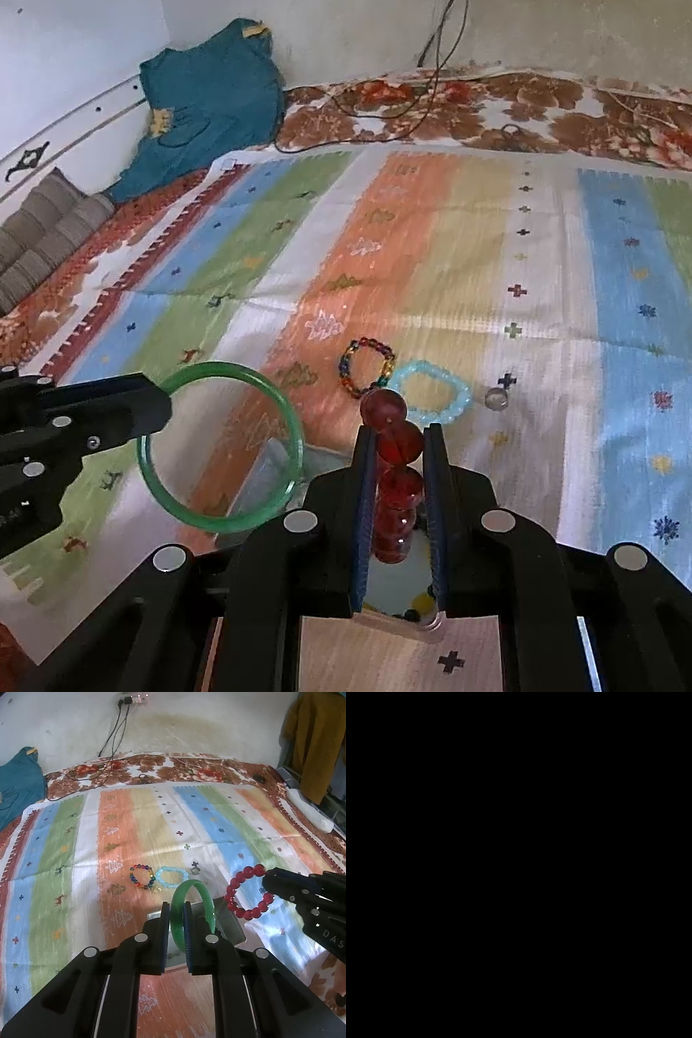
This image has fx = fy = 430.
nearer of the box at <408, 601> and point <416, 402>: box at <408, 601>
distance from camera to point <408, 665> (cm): 21.1
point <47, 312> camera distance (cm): 60.0
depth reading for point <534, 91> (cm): 72.7
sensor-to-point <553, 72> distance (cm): 72.5
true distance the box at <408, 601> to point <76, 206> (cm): 96.6
